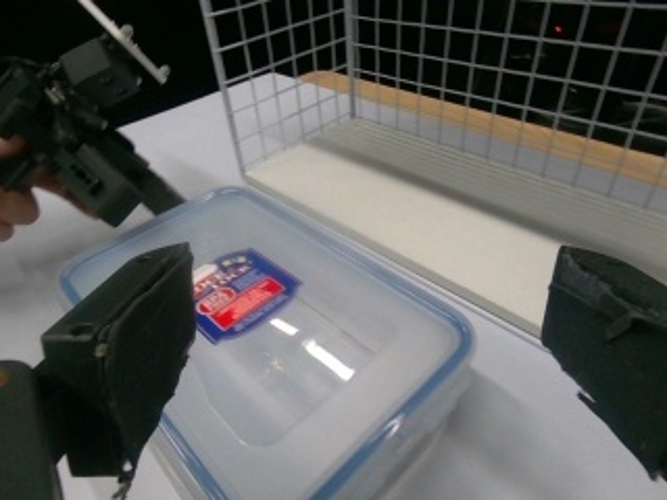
> Need the farther of pixel (51,273) and pixel (267,269) from the camera. Answer in a sentence.
Comparing pixel (267,269) and pixel (51,273), the more distant object is pixel (51,273).
> Compare the depth of the box at (301,344) and pixel (15,328); which is closer to the camera? Answer in a sentence.
Comparing the box at (301,344) and pixel (15,328), the smaller distance from the camera belongs to the box at (301,344).
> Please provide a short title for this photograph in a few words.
Lidded Container Beside a Wire Grid
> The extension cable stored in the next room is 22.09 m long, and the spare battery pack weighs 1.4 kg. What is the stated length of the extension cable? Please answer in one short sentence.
The extension cable is 22.09 m long.
> At what distance from the camera does pixel (213,113) appear, in cm? Answer in a sentence.
Relative to the camera, pixel (213,113) sits at a depth of 57.2 cm.
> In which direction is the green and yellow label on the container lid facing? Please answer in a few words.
The label is blue and red.
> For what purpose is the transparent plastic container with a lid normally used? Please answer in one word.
Storage
> i need the depth for pixel (459,380)
I need it in cm. Tell me briefly.
Looking through the camera, pixel (459,380) is about 18.6 cm away.
